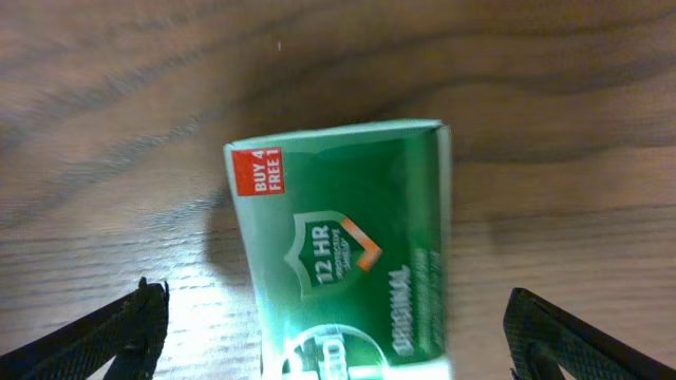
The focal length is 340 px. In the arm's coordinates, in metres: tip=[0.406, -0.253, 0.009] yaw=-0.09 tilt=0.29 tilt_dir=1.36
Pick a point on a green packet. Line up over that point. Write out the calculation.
Green packet: pixel (341, 189)
Spot straight below the gripper: (334, 314)
Offset right in the image ≈ 0.001 m
Offset up in the image ≈ 0.036 m
Image right, in the arm's axes = (cos(yaw), sin(yaw)) = (cos(-0.09), sin(-0.09)) = (0.996, -0.090)
Image up, in the arm's axes = (-sin(yaw), cos(yaw)) = (0.090, 0.996)
Move = offset right × image right + offset up × image up = 0.001 × (0.996, -0.090) + 0.036 × (0.090, 0.996) = (0.004, 0.036) m
Target = tip + move = (0.406, -0.253) + (0.004, 0.036) = (0.410, -0.217) m
Length of the move = √(0.004² + 0.036²) = 0.036 m
Lined up already (within 0.02 m)? 0.036 ≥ 0.02, so no
